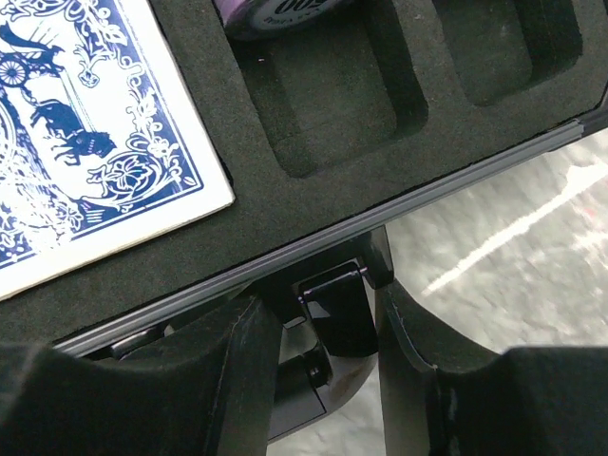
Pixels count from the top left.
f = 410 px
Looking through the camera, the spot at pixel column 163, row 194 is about 0.090 meters away.
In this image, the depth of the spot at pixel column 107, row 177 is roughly 0.088 meters.
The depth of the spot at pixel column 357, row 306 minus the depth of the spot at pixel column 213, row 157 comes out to 0.024 meters.
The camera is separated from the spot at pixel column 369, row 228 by 0.103 meters.
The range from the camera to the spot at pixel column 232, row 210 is 0.095 meters.
